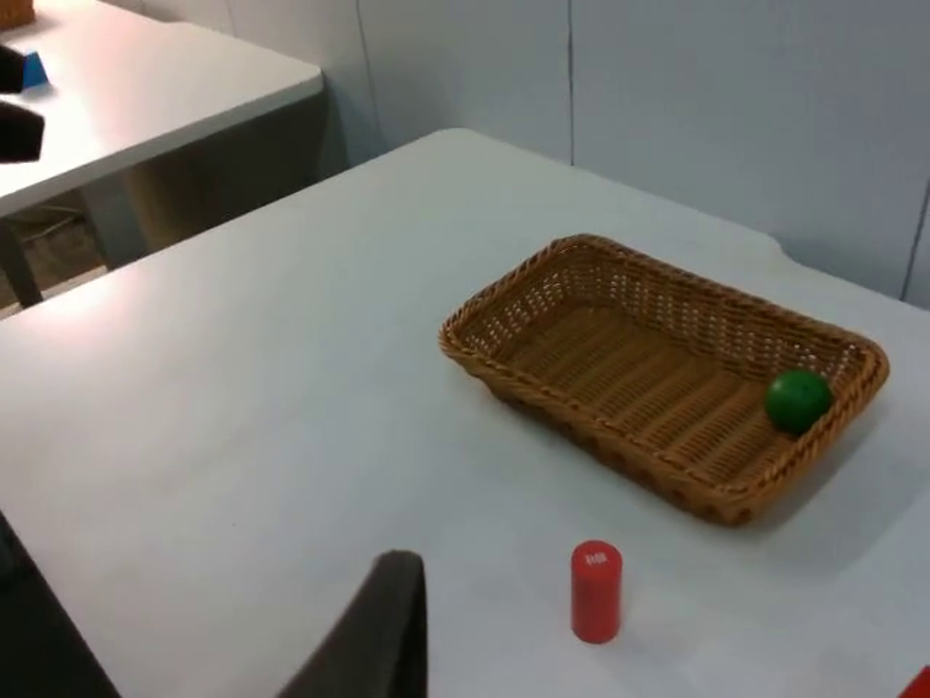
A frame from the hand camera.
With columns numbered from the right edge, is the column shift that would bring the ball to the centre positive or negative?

positive

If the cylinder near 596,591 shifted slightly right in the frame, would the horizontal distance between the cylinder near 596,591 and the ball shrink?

yes

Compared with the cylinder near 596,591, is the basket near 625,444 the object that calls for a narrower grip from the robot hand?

no

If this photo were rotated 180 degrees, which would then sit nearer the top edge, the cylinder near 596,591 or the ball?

the cylinder

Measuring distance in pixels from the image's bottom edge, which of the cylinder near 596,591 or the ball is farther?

the ball

